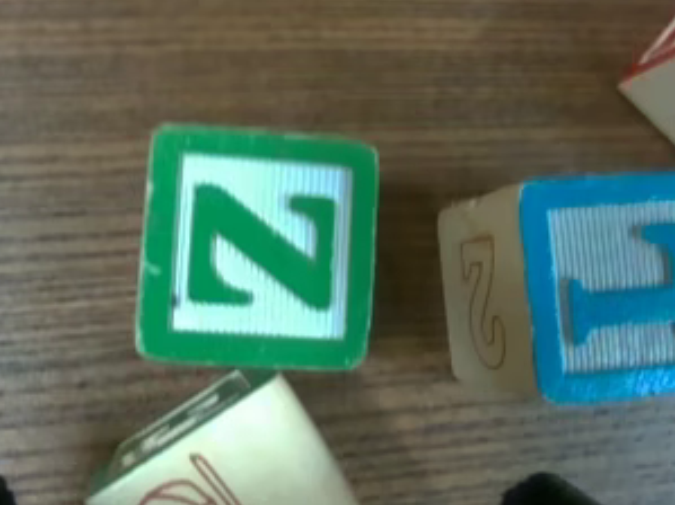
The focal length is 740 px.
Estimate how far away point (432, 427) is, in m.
0.130
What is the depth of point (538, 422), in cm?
13.3
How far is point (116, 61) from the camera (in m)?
0.127
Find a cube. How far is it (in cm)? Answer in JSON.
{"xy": [583, 287], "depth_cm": 10.0}
